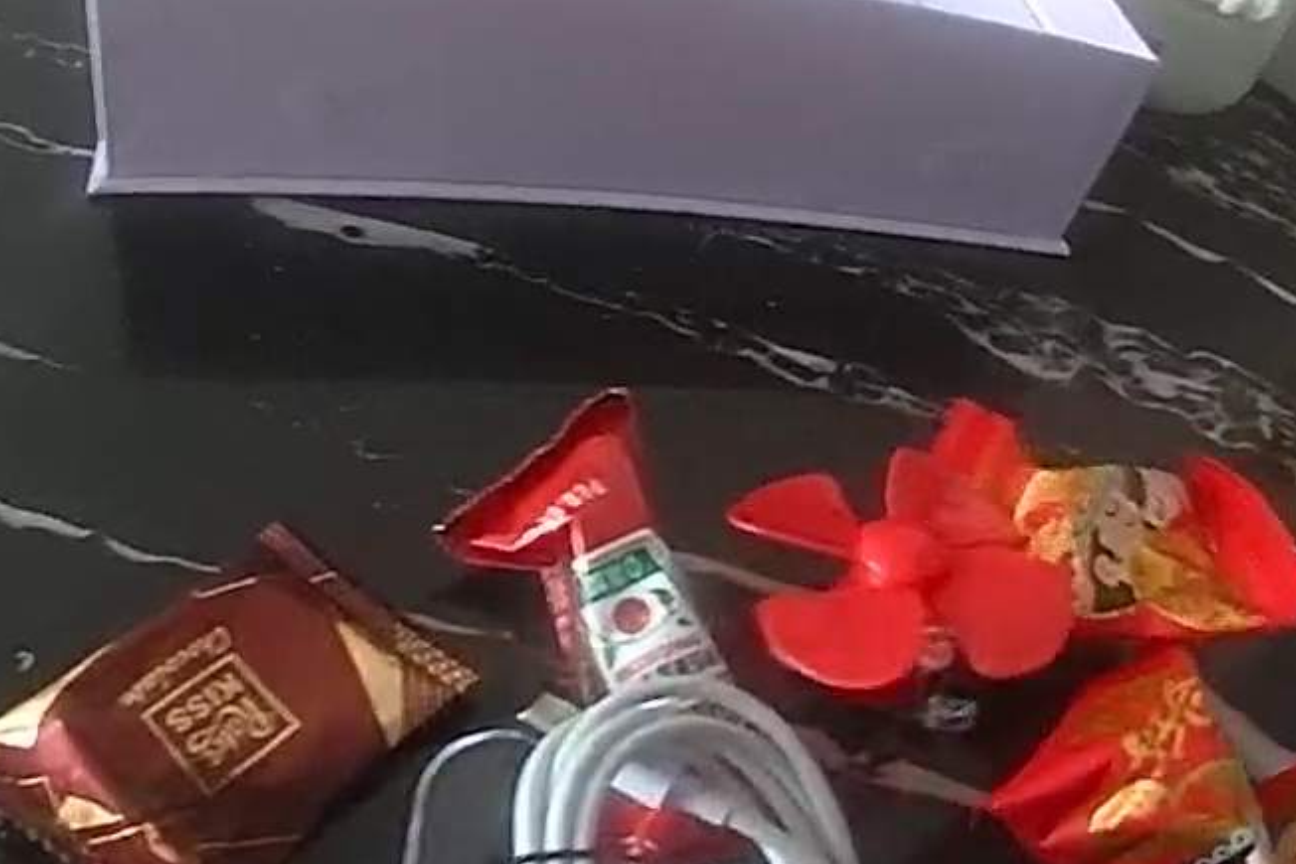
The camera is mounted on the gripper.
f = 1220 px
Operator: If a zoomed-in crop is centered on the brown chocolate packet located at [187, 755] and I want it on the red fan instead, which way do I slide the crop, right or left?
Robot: right
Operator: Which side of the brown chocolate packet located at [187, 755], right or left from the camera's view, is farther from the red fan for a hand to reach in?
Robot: left
